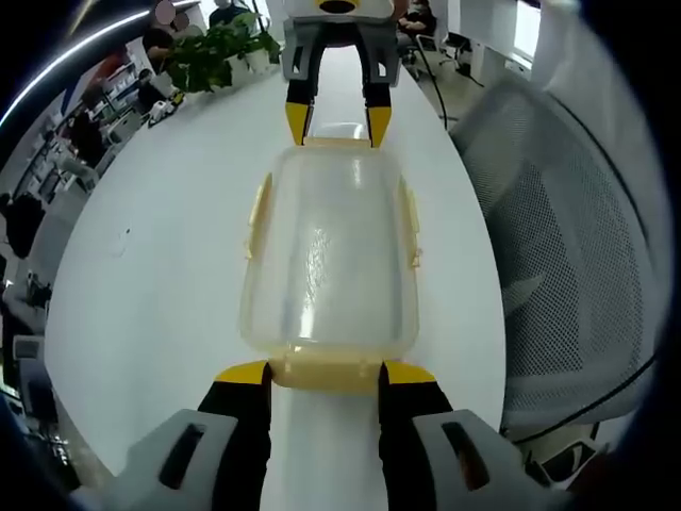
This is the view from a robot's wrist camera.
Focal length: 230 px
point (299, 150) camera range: 18.6 centimetres
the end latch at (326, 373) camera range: 11.1 centimetres
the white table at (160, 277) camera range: 25.0 centimetres
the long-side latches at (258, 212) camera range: 16.3 centimetres
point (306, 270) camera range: 16.7 centimetres
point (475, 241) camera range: 21.9 centimetres
